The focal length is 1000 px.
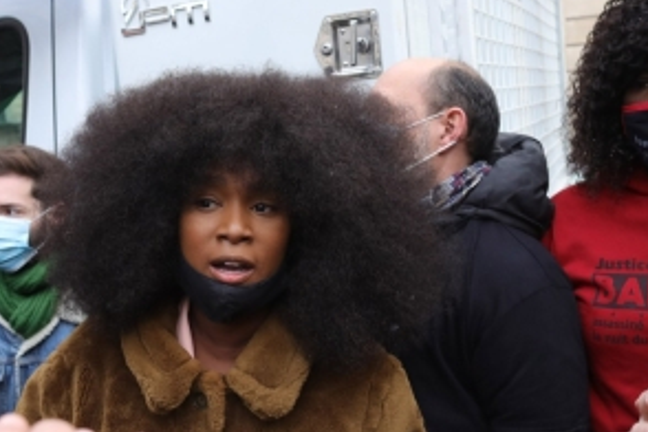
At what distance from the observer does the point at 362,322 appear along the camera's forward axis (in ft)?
6.62

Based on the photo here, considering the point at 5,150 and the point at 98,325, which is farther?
the point at 5,150

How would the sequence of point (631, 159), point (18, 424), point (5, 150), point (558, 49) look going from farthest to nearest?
point (558, 49) > point (5, 150) > point (631, 159) > point (18, 424)

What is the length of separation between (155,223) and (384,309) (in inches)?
20.3

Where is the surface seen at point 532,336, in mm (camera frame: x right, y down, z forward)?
(459, 268, 2263)

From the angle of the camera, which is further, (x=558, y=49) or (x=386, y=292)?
(x=558, y=49)

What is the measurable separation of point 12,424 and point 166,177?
146 cm

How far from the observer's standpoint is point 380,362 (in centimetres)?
205

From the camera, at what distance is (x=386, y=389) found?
2.01 meters

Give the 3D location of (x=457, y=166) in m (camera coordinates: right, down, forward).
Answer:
(0.36, -0.13, 2.80)

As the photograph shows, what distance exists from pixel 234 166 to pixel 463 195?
74 centimetres

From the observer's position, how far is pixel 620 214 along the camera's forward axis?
2.44 m

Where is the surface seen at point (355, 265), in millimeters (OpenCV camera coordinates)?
(65, 103, 2081)

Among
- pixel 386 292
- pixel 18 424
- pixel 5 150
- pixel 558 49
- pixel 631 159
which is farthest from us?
pixel 558 49

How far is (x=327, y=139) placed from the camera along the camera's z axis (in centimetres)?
211

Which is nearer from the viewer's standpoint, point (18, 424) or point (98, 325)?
point (18, 424)

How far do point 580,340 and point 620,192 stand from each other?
39 cm

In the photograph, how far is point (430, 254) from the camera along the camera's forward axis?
219 centimetres

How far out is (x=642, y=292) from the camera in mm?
2299

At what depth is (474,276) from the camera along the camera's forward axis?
2.37m

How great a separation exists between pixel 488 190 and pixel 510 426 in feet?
1.93

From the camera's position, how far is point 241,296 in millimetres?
1979

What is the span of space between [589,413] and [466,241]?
0.49 meters
